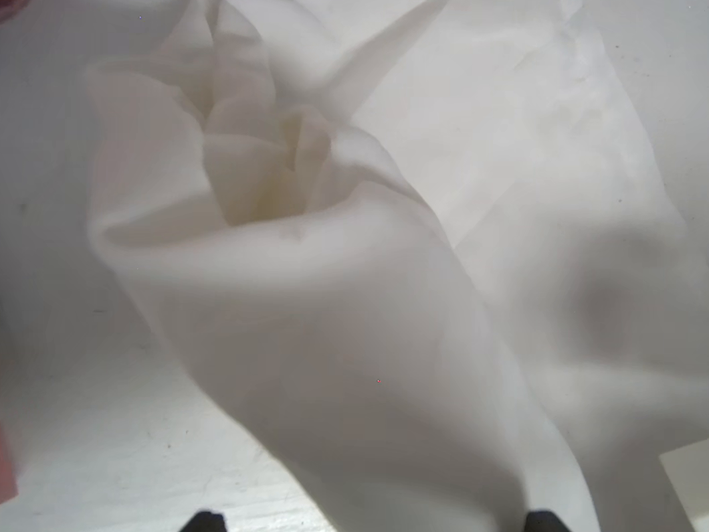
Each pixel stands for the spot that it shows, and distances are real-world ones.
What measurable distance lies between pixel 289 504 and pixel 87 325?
8.9 centimetres

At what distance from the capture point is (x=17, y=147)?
13.8 centimetres

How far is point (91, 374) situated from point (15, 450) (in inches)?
1.06

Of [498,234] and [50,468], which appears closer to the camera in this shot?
[50,468]

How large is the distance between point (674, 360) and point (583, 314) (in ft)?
0.25

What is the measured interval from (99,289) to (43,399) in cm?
3.4

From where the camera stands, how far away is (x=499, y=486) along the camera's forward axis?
9.5 centimetres

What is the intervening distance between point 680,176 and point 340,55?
20.5cm

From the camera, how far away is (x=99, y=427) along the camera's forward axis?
0.470 feet

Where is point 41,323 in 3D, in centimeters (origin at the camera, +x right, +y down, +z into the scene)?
(-9.2, 1.6, 13.9)

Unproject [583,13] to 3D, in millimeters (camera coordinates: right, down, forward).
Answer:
(114, -117, 219)

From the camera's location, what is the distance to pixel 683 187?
9.70 inches

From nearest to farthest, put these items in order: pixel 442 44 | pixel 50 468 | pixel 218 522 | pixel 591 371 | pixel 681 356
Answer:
pixel 218 522, pixel 50 468, pixel 442 44, pixel 591 371, pixel 681 356

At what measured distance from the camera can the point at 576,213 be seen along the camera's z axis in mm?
215

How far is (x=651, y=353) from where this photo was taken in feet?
0.77

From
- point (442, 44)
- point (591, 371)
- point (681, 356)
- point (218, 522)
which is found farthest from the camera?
point (681, 356)

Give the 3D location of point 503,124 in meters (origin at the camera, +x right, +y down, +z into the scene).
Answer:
(0.067, -0.059, 0.200)

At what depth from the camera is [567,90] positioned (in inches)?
8.45

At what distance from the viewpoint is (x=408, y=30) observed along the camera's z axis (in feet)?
0.60

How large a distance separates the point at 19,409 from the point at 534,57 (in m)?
0.23

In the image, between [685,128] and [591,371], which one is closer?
[591,371]

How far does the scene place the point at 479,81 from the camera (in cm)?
19.5

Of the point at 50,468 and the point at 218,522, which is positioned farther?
the point at 50,468
